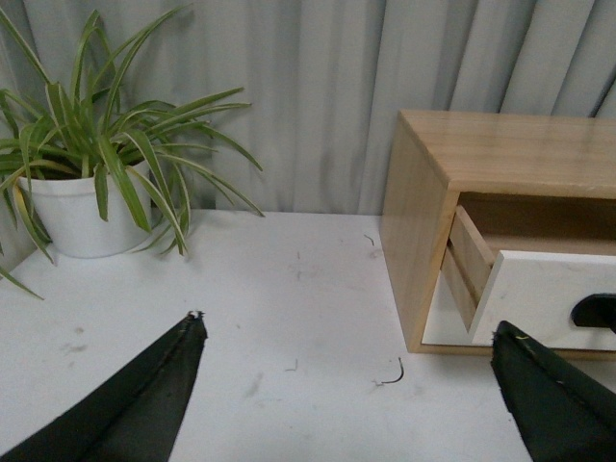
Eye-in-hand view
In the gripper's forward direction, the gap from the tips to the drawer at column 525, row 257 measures 13 cm.
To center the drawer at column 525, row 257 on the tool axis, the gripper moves 13 cm right and 6 cm down.
